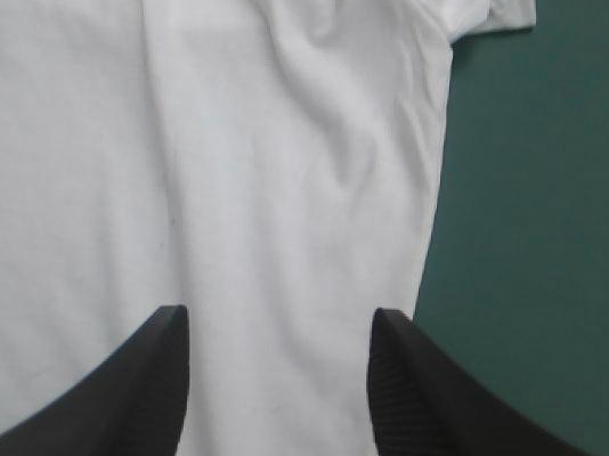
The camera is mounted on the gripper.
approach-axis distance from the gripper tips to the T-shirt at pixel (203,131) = 20.6 cm.
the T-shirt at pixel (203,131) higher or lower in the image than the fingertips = Higher.
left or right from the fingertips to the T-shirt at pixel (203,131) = Left.
